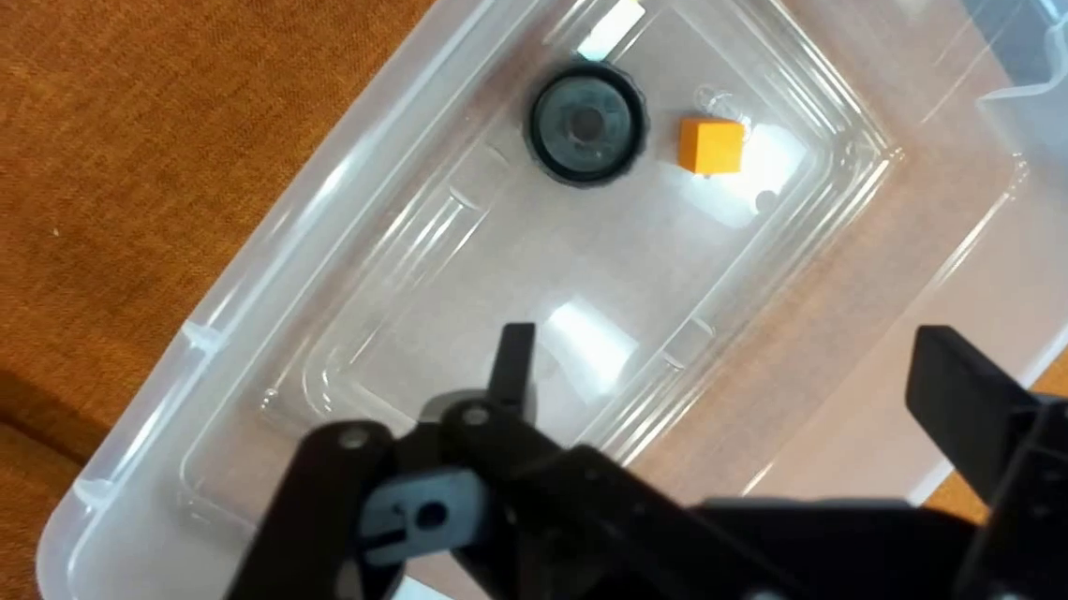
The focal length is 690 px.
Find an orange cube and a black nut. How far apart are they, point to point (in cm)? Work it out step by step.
Orange cube: at (712, 148), depth ≈ 34.1 cm
Black nut: at (604, 151), depth ≈ 34.2 cm
Gap across the image ≈ 5.3 cm
Depth gap = 34.2 − 34.1 = 0.1 cm
Straight-line distance = √(gap across the image² + depth gap²) = √(5.3² + 0.1²) = 5.3 cm
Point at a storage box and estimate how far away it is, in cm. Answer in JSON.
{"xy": [525, 273], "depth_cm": 36.8}
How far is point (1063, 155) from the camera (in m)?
0.290
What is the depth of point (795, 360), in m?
0.372
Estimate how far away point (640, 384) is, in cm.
40.1
